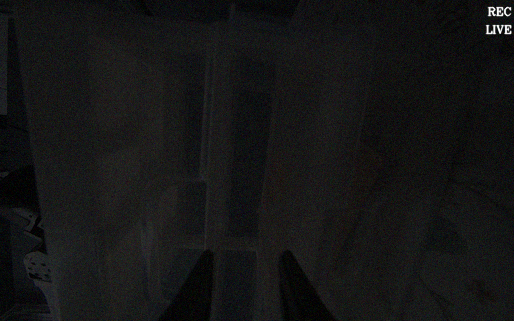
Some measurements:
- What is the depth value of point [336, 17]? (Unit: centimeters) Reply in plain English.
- The depth is 23.7 centimeters.
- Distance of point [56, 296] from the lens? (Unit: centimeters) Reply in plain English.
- It's roughly 10.7 centimeters from the lens.
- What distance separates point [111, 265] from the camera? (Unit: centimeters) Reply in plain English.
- About 12.0 centimeters from the camera.
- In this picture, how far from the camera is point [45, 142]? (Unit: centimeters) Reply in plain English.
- Approximately 8.8 centimeters.
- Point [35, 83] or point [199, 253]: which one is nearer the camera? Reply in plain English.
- Going with point [35, 83].
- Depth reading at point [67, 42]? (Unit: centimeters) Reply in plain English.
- It's roughly 8.3 centimeters from the lens.
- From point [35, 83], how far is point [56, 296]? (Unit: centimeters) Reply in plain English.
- roughly 11.3 centimeters
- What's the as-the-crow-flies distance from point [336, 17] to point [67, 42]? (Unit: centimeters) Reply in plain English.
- 28.0 centimeters or so.
